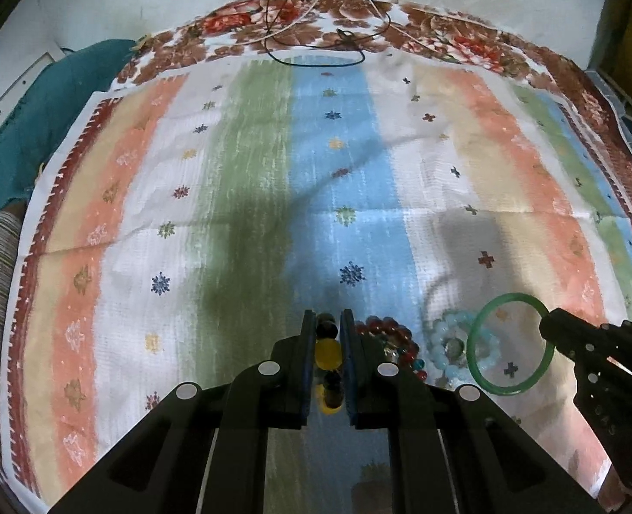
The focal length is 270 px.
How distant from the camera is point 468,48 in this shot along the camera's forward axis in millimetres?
454

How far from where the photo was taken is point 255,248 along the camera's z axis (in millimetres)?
248

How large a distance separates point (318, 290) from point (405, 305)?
78 millimetres

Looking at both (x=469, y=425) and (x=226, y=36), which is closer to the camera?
(x=469, y=425)

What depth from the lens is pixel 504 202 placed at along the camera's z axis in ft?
0.870

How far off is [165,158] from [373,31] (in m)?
0.556

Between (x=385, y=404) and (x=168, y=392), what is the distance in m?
0.205

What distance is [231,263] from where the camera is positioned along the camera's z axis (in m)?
0.242

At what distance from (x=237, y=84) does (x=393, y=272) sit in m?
0.402

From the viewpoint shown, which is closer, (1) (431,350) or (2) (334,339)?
(2) (334,339)

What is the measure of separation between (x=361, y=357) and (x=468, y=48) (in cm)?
79.4

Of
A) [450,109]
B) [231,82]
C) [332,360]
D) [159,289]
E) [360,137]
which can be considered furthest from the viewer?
[231,82]

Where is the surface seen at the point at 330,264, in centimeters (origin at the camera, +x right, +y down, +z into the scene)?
(1.3, 0.7, 24.1)

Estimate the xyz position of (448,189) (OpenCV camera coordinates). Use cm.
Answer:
(15.1, -7.7, 27.0)

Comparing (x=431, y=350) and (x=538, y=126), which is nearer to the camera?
(x=431, y=350)

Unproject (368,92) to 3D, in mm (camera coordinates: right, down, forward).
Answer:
(80, -259, 357)

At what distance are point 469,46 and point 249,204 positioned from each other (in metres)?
0.722

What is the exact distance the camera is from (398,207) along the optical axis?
262 mm

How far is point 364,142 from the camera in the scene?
30.7cm

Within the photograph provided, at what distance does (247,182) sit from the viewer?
0.929 ft

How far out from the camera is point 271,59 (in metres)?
0.420

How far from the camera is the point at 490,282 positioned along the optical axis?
0.224 m

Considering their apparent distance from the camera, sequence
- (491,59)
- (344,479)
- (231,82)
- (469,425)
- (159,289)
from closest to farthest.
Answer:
(469,425), (344,479), (159,289), (231,82), (491,59)
